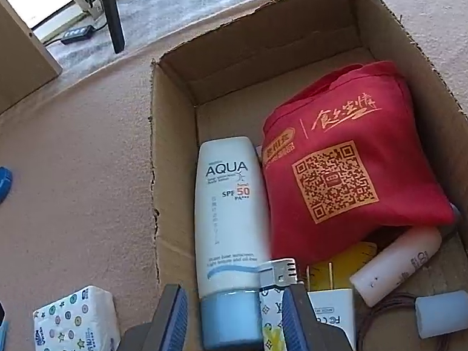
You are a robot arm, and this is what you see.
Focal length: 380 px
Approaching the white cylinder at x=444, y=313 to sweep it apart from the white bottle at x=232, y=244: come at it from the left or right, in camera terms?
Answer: left
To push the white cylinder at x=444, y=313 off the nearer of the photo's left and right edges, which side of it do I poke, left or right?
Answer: left
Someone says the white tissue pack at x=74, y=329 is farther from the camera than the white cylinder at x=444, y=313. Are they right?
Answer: yes
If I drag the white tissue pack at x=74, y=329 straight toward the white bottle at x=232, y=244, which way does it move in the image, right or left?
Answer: right
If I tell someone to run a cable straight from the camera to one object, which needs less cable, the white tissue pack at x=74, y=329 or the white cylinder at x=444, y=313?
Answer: the white cylinder
